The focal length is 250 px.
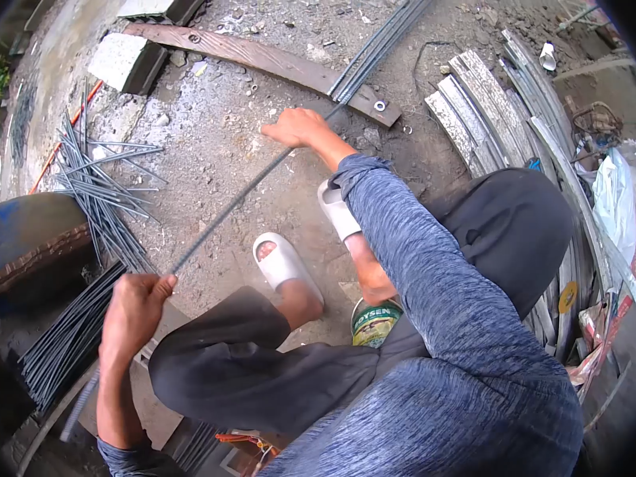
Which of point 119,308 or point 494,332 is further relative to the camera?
point 119,308

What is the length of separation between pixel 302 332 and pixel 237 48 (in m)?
0.89

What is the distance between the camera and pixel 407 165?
1.925ft

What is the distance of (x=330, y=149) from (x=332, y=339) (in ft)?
2.02

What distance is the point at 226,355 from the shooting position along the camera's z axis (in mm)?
277

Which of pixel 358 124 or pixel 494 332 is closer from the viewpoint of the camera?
pixel 494 332

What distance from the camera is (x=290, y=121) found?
0.40 meters

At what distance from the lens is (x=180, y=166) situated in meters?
0.67

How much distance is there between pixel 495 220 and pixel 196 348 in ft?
1.20

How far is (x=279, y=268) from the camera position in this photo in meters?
0.66

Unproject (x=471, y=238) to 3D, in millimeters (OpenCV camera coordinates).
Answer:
(172, 0, 234)

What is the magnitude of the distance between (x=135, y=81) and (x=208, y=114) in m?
0.30

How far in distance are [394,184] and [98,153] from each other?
1.09m

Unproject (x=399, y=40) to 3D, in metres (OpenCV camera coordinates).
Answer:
(0.236, -0.550, 0.486)

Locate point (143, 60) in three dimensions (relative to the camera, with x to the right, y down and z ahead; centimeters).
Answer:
(-52.7, -55.2, 44.9)

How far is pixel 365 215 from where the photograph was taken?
0.31 m

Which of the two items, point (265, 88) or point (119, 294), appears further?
point (265, 88)

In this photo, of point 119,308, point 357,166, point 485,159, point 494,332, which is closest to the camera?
point 494,332

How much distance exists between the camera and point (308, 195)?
64.2 cm

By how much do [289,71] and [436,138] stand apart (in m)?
0.41

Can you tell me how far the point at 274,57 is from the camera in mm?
488

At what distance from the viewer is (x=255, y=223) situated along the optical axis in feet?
2.26

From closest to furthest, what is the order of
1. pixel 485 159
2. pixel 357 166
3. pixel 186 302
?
pixel 357 166
pixel 485 159
pixel 186 302
